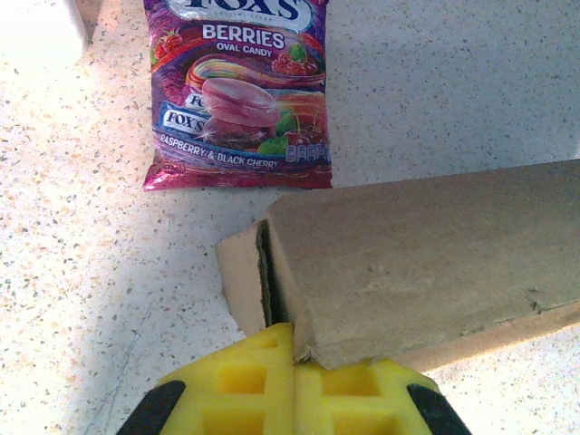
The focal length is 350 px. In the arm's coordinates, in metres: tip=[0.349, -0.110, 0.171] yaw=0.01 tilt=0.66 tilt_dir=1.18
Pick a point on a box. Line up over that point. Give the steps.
Box: at (430, 272)
Going straight down, the gripper lands at: (235, 298)
Error right in the image ≈ 0.030 m
Error up in the image ≈ 0.020 m
Image right, in the arm's axes = (cos(yaw), sin(yaw)) = (cos(0.01), sin(0.01)) = (1.000, 0.010)
Image up, in the arm's axes = (-sin(yaw), cos(yaw)) = (-0.010, 1.000)
Move = error right × image right + error up × image up = 0.030 × (1.000, 0.010) + 0.020 × (-0.010, 1.000) = (0.030, 0.020) m
Target = tip + move = (0.349, -0.110) + (0.030, 0.020) = (0.379, -0.090) m
Length of the move = √(0.030² + 0.020²) = 0.036 m
Lined up to begin with (within 0.02 m)? 0.036 ≥ 0.02, so no
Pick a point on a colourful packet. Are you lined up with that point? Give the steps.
Colourful packet: at (238, 65)
Going straight down, the gripper lands at: (235, 298)
Error right in the image ≈ -0.003 m
Error up in the image ≈ 0.146 m
Image right, in the arm's axes = (cos(yaw), sin(yaw)) = (cos(0.01), sin(0.01)) = (1.000, 0.010)
Image up, in the arm's axes = (-sin(yaw), cos(yaw)) = (-0.010, 1.000)
Move = error right × image right + error up × image up = -0.003 × (1.000, 0.010) + 0.146 × (-0.010, 1.000) = (-0.004, 0.146) m
Target = tip + move = (0.349, -0.110) + (-0.004, 0.146) = (0.345, 0.036) m
Length of the move = √((-0.004)² + 0.146²) = 0.146 m
Lined up (within 0.02 m)? 0.146 ≥ 0.02, so no
